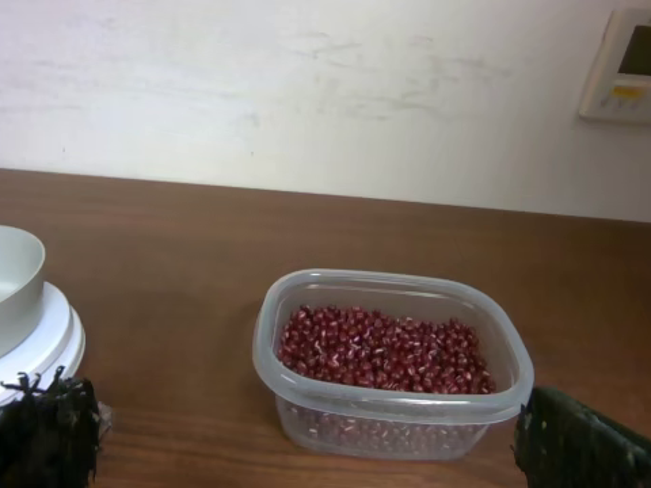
From where this photo was taken, how far away is the surface at (427,39)?
0.540 m.
From this vantage point, how far off is the surface at (193,67)?
0.551 m.
I'd like the distance from the camera to the surface at (35,56).
0.542 m.
Does the surface at (324,71) appear deeper in the image than the surface at (581,411)?
Yes.
What depth would a depth sensor at the camera report for the surface at (299,246)?
0.499 m.
how far is it the surface at (324,71) to the surface at (581,411)
0.540 m.
What is the direct line distance between the surface at (299,246) and the surface at (193,67)?
0.270 m.
